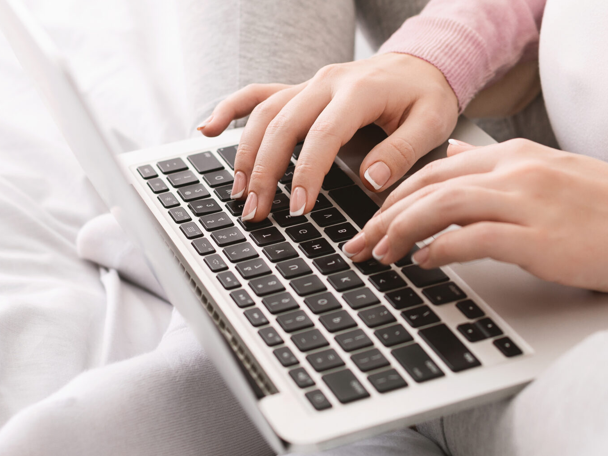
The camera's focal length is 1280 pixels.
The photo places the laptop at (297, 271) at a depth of 70.9 cm.
